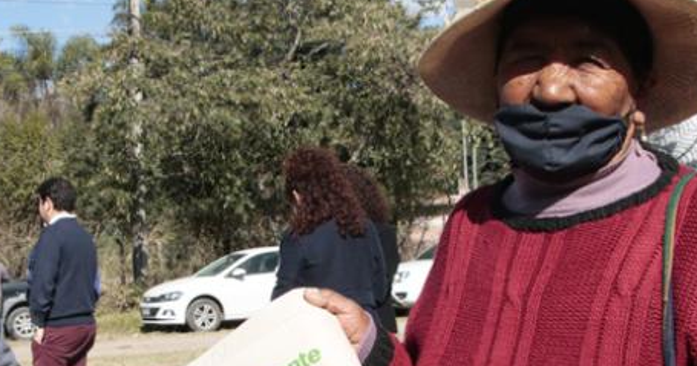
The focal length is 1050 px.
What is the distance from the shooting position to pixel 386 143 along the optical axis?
63.6ft

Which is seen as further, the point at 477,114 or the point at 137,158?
the point at 137,158

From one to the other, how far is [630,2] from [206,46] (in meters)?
17.3

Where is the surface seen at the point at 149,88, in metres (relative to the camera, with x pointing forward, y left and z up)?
(17.85, 3.40, 1.63)

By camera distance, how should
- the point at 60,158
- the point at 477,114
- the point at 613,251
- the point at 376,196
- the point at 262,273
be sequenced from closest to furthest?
the point at 613,251, the point at 477,114, the point at 376,196, the point at 262,273, the point at 60,158

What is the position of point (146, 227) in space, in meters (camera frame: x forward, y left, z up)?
(19.12, 3.72, -0.81)

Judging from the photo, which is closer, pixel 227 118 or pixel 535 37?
pixel 535 37

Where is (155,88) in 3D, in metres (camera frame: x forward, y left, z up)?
(17.83, 3.29, 1.63)

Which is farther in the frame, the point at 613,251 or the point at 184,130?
the point at 184,130

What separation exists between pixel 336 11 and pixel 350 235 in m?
14.3

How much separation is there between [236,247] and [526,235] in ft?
59.9

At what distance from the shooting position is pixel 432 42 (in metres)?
2.11

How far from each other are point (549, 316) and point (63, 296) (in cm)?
550

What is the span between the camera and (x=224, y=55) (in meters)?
18.8

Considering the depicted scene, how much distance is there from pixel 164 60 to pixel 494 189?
16.4 meters

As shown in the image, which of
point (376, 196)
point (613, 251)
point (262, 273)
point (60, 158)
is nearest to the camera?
point (613, 251)

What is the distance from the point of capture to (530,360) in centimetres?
174

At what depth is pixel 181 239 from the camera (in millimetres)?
19976

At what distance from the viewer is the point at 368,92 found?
747 inches

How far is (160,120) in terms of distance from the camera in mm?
17885

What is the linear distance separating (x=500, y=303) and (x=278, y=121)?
645 inches

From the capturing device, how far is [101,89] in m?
18.0

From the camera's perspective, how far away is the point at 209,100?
702 inches
